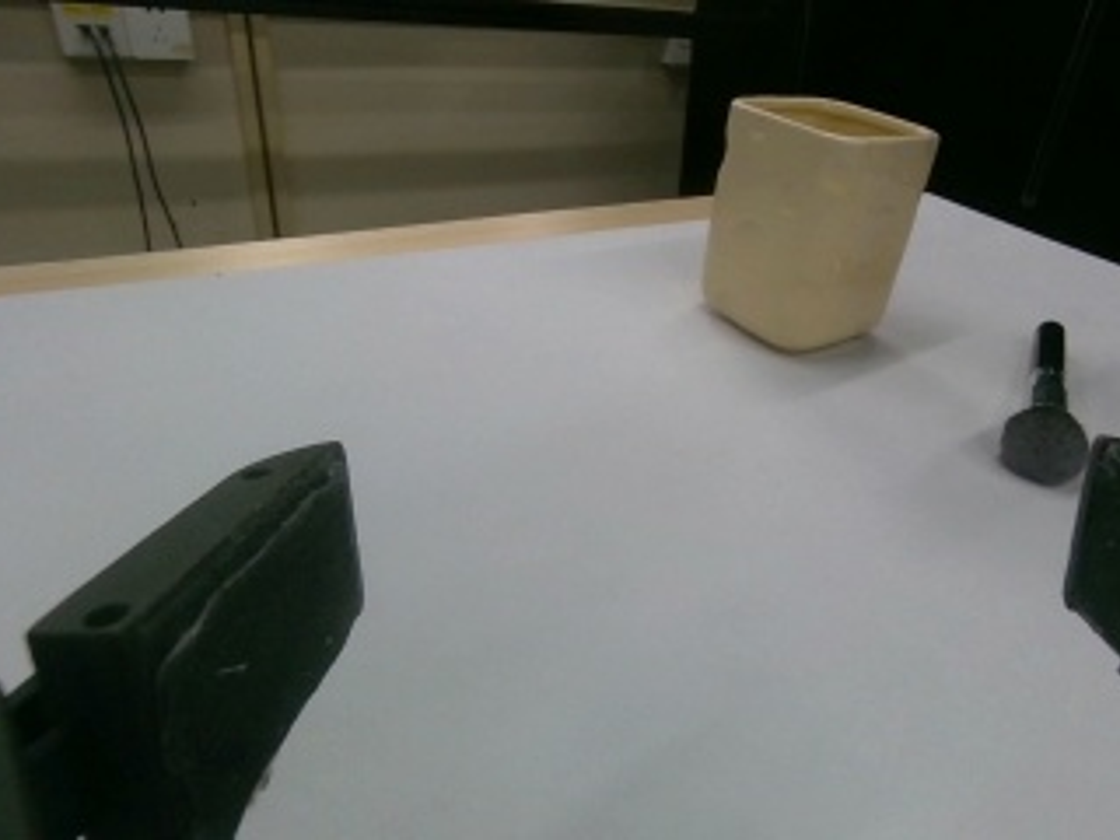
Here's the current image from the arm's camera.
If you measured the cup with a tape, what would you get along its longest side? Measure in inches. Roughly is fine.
5

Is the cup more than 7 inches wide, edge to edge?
no

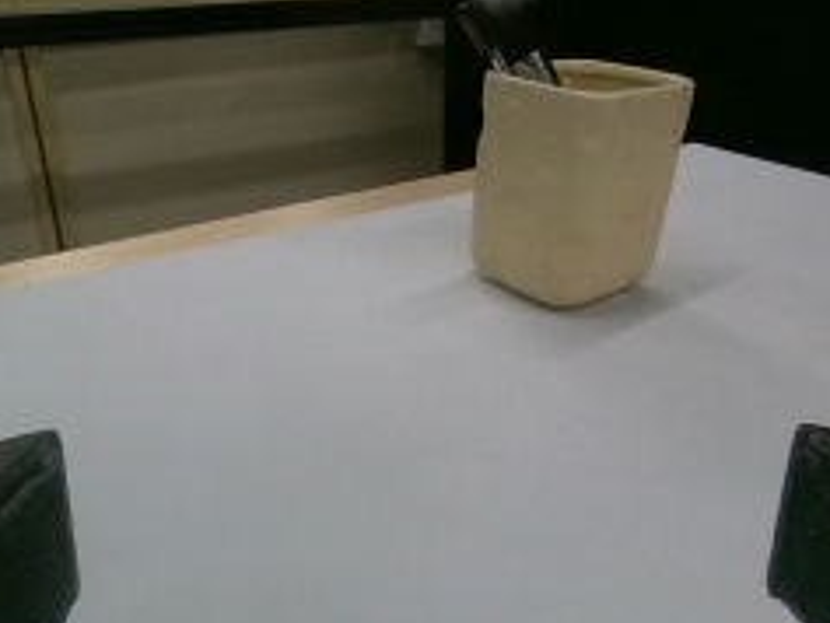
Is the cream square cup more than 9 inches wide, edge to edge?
no

